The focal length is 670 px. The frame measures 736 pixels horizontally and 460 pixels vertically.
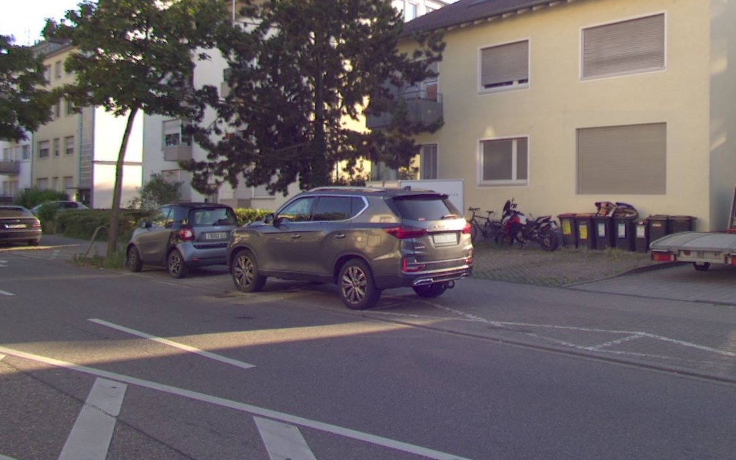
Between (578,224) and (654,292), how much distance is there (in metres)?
7.90

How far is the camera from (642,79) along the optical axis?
1814 cm

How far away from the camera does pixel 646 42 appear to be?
1814 cm

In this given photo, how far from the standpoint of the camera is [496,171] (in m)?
22.2

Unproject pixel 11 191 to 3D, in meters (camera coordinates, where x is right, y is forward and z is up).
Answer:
(-29.22, 58.57, 3.23)

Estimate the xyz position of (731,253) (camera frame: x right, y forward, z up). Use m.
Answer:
(6.85, 11.92, -0.45)

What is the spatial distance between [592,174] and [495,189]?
358 centimetres

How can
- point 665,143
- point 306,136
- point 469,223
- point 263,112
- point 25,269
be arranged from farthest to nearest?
point 306,136 > point 263,112 > point 665,143 > point 25,269 > point 469,223

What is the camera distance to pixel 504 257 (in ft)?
57.5

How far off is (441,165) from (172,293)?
13.5m

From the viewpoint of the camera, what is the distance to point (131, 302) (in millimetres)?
10708

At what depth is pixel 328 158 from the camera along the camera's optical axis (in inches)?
793

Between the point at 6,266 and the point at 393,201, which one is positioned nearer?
the point at 393,201

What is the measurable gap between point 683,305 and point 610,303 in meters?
1.12

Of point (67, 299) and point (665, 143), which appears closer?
point (67, 299)

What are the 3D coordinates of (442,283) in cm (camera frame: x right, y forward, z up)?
(113, 994, -77)

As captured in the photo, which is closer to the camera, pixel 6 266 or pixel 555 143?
pixel 6 266

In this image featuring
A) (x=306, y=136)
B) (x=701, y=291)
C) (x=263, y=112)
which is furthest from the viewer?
(x=306, y=136)

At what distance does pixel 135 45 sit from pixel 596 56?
508 inches

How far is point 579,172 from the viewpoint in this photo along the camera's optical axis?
19.7 metres

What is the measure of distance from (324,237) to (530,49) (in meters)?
13.3

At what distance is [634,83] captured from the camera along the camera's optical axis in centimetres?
1832

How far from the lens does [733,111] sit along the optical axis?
709 inches
